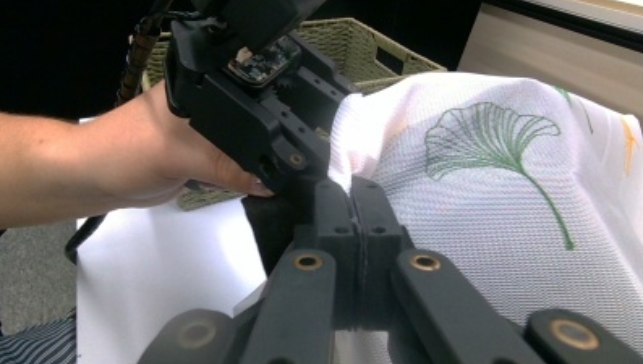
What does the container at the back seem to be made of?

Woven plant fibre, like wicker

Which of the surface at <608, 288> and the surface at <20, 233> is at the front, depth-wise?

the surface at <608, 288>

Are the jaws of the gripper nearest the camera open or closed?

They are closed together.

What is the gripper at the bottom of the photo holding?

White cloth with a leaf design

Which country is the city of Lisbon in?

Lisbon is in Portugal.

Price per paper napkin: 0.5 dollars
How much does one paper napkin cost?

One paper napkin costs 0.5 dollars.

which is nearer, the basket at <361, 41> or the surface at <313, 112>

the surface at <313, 112>

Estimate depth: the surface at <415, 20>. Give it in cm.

124.0 cm

